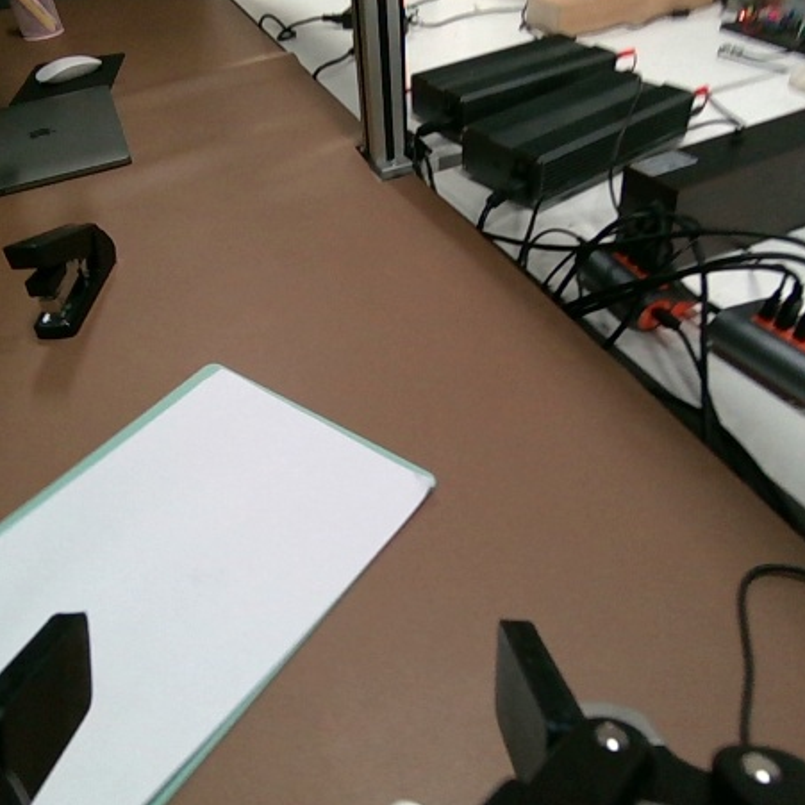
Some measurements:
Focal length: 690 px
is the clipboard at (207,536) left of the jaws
yes

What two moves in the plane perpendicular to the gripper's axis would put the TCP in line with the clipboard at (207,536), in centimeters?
left 7.4 centimeters, then down 6.9 centimeters

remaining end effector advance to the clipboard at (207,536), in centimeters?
26.9 centimeters

